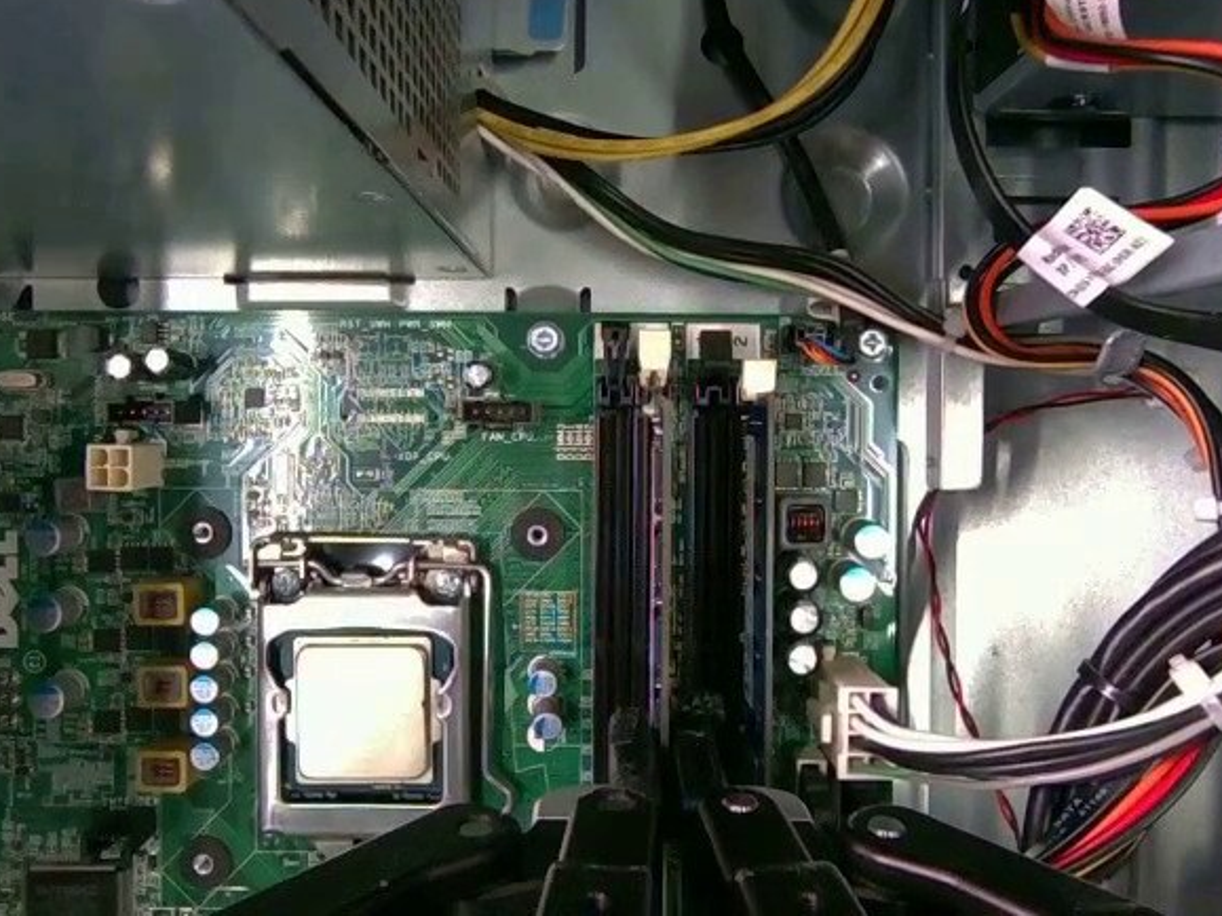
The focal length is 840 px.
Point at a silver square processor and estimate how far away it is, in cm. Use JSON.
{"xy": [361, 724], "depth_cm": 18.2}
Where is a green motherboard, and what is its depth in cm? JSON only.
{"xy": [127, 456], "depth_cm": 18.1}
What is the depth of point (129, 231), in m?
0.145
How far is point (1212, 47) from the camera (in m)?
0.117
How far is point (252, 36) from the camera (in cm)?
6.8
